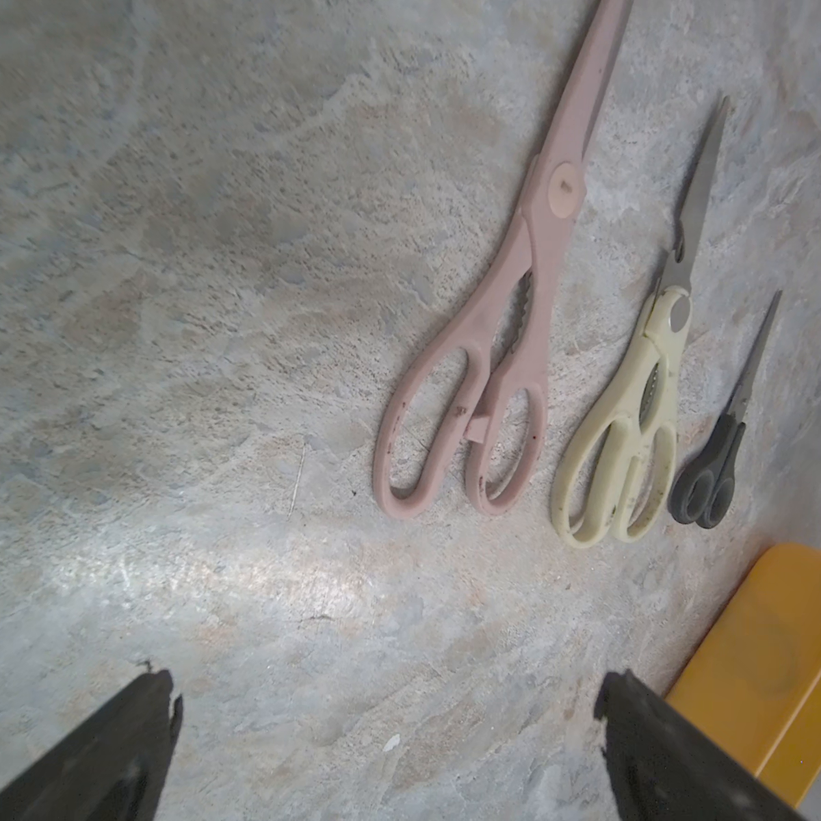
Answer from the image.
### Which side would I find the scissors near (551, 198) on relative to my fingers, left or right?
right

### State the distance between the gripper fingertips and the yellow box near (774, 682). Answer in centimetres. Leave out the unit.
35.2

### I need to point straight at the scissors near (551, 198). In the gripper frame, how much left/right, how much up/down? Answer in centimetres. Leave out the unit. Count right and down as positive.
5.6, -8.4

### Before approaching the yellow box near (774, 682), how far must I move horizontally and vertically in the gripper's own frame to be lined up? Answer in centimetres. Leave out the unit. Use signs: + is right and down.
25.9, 19.2

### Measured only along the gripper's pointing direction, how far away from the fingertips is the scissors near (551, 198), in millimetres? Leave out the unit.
115

